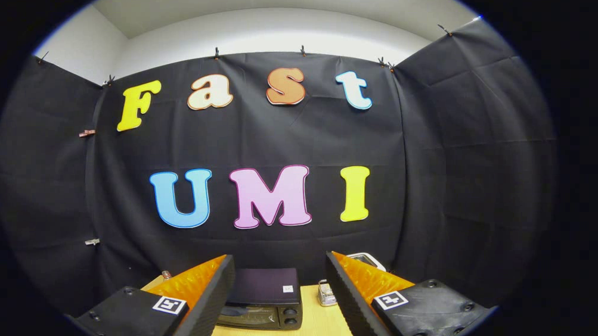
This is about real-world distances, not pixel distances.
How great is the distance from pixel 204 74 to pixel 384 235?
142.2 centimetres

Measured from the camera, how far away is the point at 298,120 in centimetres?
90.9

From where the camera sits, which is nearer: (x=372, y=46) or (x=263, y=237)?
(x=263, y=237)

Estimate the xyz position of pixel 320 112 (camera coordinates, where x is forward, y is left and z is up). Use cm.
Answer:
(92.9, -11.2, 32.1)

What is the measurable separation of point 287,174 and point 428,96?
3.105 feet

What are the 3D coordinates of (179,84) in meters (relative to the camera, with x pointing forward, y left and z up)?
(0.817, 0.651, 0.549)

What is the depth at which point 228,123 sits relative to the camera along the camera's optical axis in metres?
0.85

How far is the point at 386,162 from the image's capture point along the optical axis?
3.148 ft

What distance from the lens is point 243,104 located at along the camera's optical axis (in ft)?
2.85

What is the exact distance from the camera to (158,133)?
2.549 feet

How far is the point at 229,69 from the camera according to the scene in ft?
2.90

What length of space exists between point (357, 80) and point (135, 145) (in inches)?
52.29

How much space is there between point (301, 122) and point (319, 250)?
722 millimetres

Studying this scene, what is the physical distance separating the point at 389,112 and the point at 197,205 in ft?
3.87

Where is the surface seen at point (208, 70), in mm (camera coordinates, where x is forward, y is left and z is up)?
(858, 487, 638)

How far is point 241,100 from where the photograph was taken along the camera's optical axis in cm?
87.0

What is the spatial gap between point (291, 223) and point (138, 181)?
2.718 feet

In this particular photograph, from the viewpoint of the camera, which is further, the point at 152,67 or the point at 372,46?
the point at 372,46

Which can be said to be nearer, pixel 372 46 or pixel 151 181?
pixel 151 181

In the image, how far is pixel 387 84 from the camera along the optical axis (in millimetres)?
1033

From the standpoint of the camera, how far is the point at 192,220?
2.532 feet
